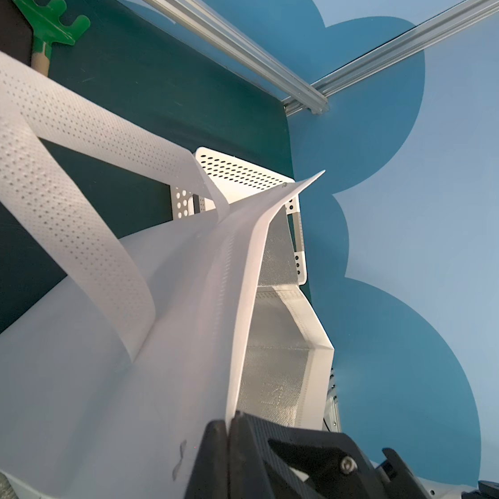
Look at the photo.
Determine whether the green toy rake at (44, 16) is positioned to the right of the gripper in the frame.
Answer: No
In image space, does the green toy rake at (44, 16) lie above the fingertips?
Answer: Yes
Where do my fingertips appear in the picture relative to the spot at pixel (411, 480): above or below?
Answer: Above
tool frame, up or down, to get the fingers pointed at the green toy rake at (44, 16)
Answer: Up
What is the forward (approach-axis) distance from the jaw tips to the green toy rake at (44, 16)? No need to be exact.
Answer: Approximately 0.36 m
